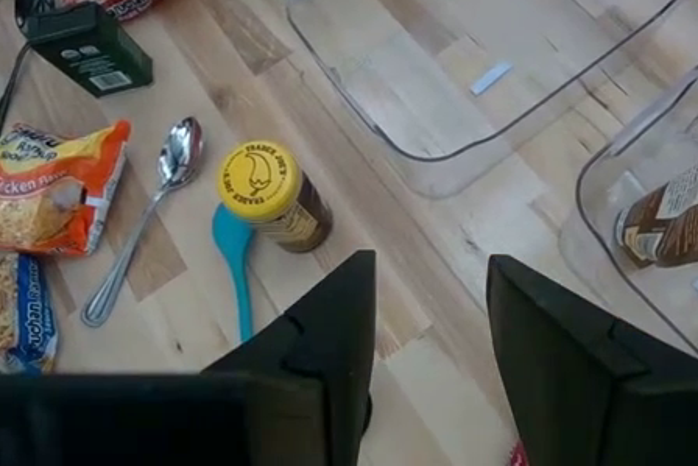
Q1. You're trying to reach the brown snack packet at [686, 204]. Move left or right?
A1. right

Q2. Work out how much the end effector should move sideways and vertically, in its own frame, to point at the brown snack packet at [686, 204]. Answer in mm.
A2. right by 162 millimetres and down by 55 millimetres

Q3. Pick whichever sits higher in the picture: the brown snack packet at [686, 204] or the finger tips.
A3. the brown snack packet at [686, 204]

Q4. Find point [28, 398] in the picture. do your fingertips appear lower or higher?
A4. higher

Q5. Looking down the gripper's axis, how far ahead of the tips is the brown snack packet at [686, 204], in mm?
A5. 174 millimetres

